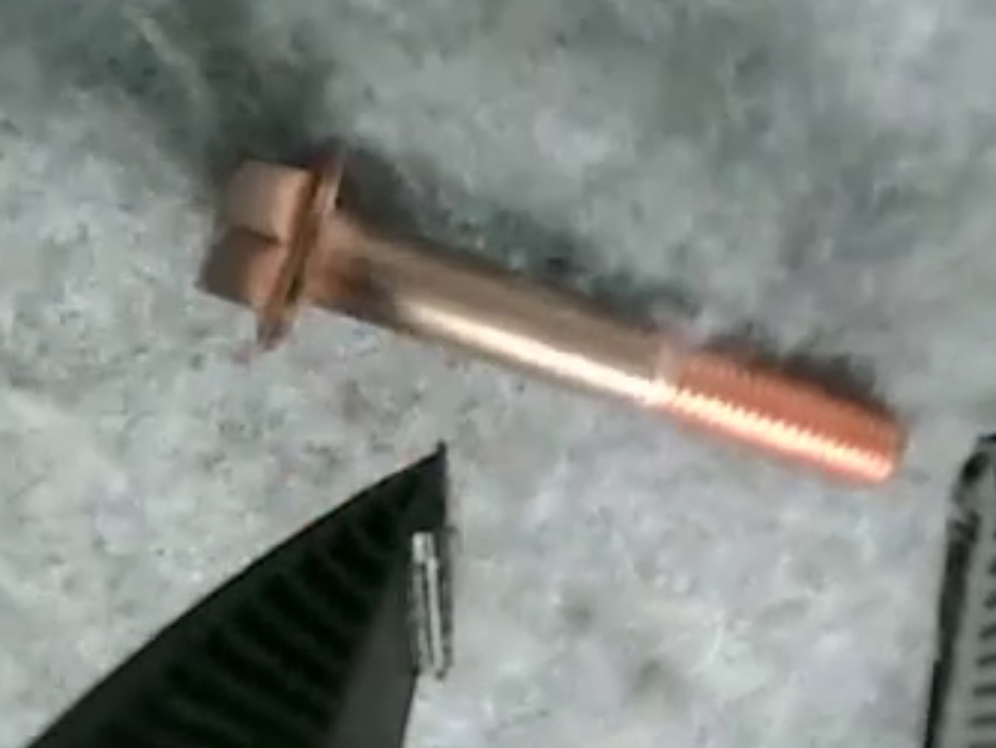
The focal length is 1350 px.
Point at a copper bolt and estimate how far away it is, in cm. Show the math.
Position in the image: (539, 330)
Opposite edges: (217, 231), (808, 369)
Size in the image = √((808 − 217)² + (369 − 231)²) = 607 px
Physical size ≈ 6.4 cm
Depth = focal length × physical size ÷ size in the image = 1350 × 6.4 ÷ 607 = 14.2 cm
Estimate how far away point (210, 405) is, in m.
0.143
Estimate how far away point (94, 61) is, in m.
0.130
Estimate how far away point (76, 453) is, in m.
0.145
